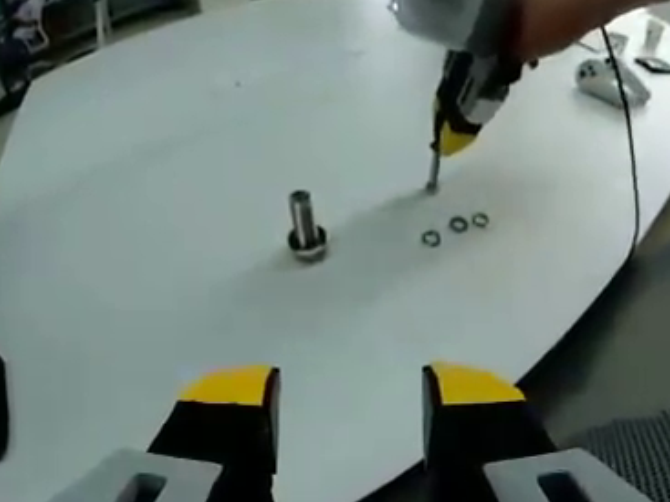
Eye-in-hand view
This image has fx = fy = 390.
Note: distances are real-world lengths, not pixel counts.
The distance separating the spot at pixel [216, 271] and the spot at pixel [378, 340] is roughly 0.16 m.
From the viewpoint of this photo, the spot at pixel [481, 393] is 0.09 m away.
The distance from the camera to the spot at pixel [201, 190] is 0.43 m.
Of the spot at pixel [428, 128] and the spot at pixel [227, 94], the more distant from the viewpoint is the spot at pixel [227, 94].
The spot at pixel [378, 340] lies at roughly 0.30 m from the camera.
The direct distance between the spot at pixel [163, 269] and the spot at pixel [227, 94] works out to 0.36 m.
